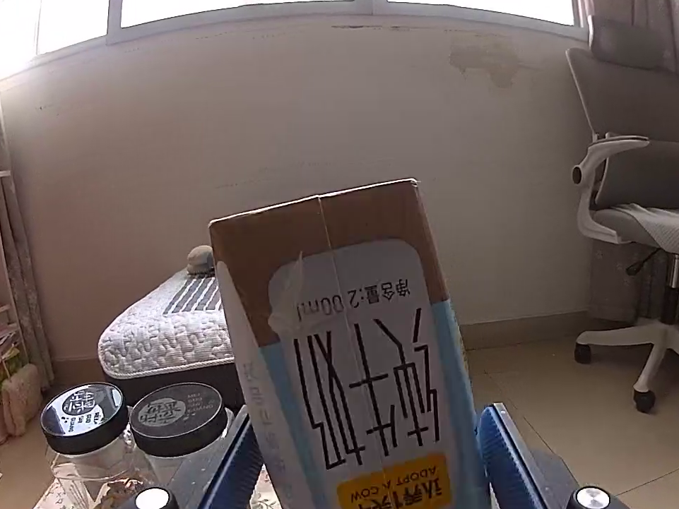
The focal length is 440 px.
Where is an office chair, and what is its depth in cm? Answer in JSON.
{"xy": [658, 220], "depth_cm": 87.6}
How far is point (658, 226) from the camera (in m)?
0.86
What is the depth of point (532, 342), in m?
1.44
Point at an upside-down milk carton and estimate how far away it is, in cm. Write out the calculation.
Position in the image: (362, 390)
Opposite edges: (258, 438), (471, 387)
Apparent size = sqrt((471 - 258)^2 + (438 - 387)^2) = 219 px
Actual size: about 5.0 cm
Depth = focal length * actual size / apparent size = 440 * 5.0 / 219 = 10.0 cm
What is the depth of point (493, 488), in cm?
10.4
